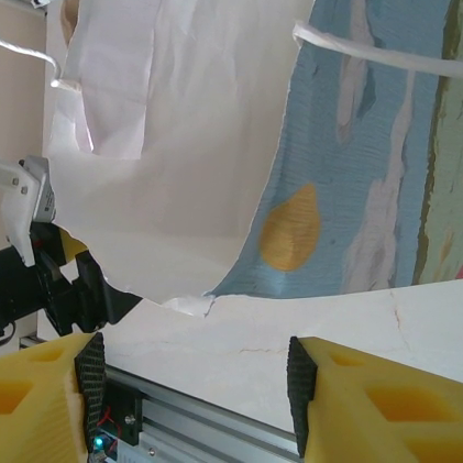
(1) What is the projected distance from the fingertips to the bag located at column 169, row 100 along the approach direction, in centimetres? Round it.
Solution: 18 cm along the approach axis.
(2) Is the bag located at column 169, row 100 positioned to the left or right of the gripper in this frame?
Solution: Left.
